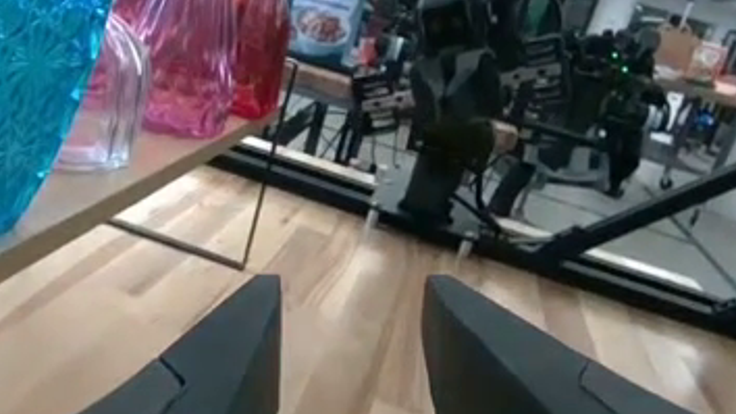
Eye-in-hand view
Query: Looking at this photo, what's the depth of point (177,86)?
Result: 351 mm
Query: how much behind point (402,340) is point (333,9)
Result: 1454 mm
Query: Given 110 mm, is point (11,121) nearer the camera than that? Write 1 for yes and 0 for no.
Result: 0
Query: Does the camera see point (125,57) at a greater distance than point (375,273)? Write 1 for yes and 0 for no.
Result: 0
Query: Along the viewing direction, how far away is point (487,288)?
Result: 692 mm
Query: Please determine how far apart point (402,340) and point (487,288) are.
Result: 184 mm
